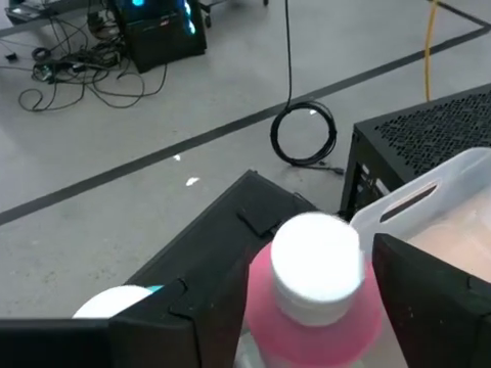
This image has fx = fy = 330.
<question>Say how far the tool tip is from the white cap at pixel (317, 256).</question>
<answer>about 19mm</answer>
